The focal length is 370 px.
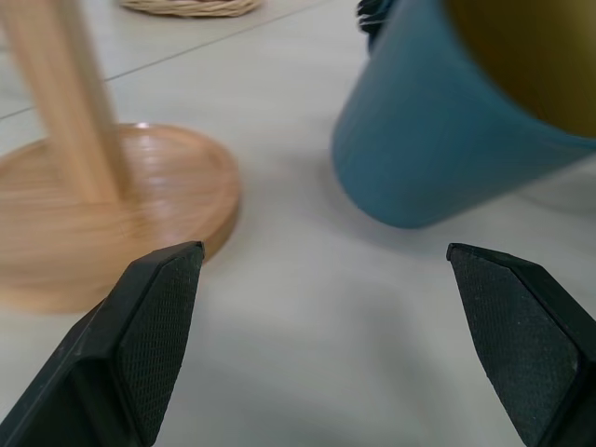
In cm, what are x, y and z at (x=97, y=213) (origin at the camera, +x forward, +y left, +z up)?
(16.6, 9.1, 0.5)

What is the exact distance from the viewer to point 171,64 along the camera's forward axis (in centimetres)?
32.1

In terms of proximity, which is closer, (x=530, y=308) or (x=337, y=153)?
(x=530, y=308)

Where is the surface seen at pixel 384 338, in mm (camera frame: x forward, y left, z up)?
(128, -30, -40)

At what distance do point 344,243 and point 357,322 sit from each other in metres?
0.04

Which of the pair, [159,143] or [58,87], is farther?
[159,143]

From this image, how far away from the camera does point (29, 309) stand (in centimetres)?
13.9

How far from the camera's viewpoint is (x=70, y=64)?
0.414 feet

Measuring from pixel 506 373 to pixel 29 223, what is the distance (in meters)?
0.19

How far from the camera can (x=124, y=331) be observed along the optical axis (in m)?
0.06

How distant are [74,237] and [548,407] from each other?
170 millimetres

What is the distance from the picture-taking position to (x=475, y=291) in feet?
0.29

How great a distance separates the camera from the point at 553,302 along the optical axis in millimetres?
67

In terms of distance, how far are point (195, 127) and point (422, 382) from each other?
20.3cm

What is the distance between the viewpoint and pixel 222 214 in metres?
0.17

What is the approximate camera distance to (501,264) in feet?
0.26

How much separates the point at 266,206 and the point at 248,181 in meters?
0.02

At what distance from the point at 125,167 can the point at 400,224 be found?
0.430ft

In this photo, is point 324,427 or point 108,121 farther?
point 108,121

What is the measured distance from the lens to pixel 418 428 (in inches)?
3.94

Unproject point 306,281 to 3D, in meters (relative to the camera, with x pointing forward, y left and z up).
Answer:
(0.152, -0.004, -0.024)

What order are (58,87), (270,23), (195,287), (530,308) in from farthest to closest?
1. (270,23)
2. (58,87)
3. (195,287)
4. (530,308)

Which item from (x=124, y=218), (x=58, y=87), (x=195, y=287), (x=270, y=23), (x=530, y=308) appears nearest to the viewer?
(x=530, y=308)
